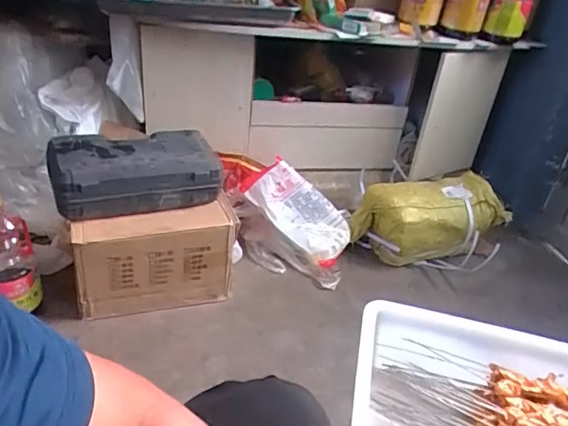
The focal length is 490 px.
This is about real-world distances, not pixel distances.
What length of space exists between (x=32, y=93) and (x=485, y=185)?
116.9 centimetres

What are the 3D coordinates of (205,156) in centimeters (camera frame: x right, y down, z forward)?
(-17.2, -12.3, 106.0)

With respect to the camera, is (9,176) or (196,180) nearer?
(196,180)

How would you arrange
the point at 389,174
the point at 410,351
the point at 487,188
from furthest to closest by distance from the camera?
the point at 389,174 > the point at 487,188 > the point at 410,351

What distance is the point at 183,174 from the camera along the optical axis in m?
0.997

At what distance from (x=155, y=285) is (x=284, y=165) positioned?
460 millimetres

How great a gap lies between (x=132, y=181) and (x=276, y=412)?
664mm

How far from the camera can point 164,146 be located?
988 millimetres

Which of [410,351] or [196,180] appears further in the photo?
[196,180]

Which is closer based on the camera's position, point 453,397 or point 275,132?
point 453,397

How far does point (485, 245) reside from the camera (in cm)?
137.0

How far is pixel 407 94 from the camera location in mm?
1456

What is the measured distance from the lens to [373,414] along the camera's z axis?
0.627 meters

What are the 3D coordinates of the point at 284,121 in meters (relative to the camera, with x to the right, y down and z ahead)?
(0.003, -0.249, 1.329)

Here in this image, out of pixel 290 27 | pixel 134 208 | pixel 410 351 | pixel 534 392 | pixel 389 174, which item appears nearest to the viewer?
pixel 534 392

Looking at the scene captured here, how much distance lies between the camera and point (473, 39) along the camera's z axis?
4.328ft

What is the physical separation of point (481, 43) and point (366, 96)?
32.9 cm

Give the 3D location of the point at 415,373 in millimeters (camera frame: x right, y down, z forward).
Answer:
(183, 223, 676)

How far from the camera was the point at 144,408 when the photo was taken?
303 mm

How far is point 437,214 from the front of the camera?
130.2 cm

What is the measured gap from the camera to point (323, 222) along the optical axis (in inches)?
51.47

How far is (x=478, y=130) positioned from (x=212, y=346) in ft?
3.457

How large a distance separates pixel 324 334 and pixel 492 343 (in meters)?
0.468
